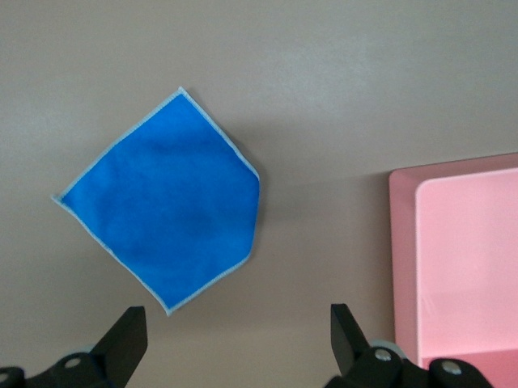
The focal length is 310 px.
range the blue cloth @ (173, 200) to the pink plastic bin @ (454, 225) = 0.382 m.
